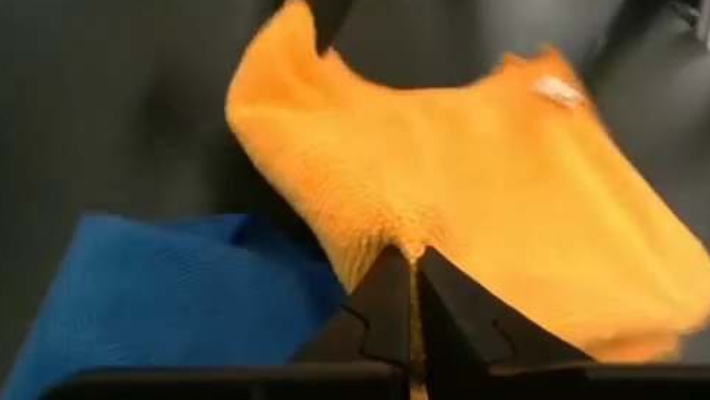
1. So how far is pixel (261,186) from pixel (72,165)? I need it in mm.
About 69 millimetres.
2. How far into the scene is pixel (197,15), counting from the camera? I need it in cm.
Its depth is about 24.4 centimetres.
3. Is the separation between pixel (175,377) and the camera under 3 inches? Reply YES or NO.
YES
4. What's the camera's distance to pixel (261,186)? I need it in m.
It's about 0.191 metres away.
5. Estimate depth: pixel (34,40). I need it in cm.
Around 20.5 centimetres.
